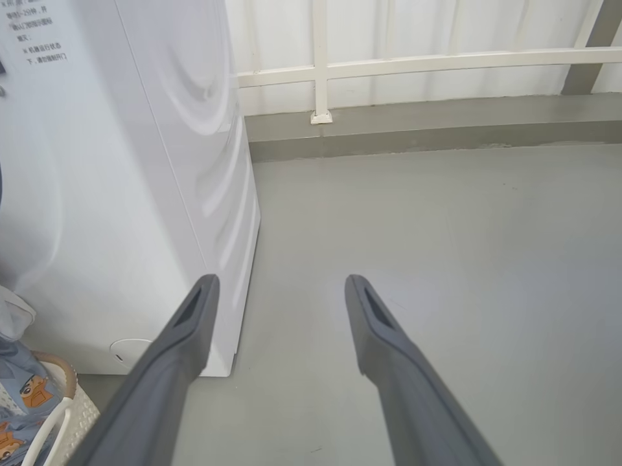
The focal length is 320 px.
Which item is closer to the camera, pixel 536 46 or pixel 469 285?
pixel 469 285

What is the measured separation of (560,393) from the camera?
452 millimetres

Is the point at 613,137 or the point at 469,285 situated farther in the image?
the point at 613,137

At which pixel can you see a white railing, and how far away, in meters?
[442,61], 0.957 meters

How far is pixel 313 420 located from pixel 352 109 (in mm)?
986

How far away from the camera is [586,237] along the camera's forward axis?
67.9 cm

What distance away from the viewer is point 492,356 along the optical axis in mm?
497

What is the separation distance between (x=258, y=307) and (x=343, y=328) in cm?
15.5

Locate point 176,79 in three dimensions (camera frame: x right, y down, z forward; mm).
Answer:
(-133, -153, 302)

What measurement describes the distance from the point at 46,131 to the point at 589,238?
0.880 metres

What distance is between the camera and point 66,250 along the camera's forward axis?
0.947ft

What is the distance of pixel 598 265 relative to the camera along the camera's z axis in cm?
62.3

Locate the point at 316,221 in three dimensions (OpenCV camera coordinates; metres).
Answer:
(0.012, -0.026, 0.770)

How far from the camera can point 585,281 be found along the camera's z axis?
0.595 metres

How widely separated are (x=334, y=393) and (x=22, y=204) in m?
0.444

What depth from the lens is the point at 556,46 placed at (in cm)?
97.9

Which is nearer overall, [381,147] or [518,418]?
[518,418]

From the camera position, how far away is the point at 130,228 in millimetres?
272
